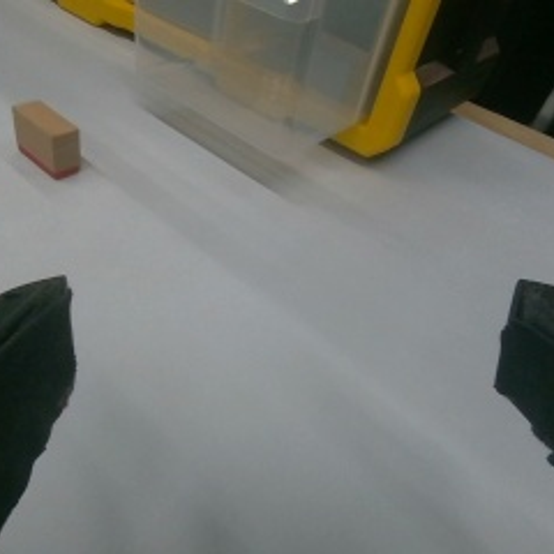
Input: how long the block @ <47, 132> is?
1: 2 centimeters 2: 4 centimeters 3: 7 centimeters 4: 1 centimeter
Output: 2
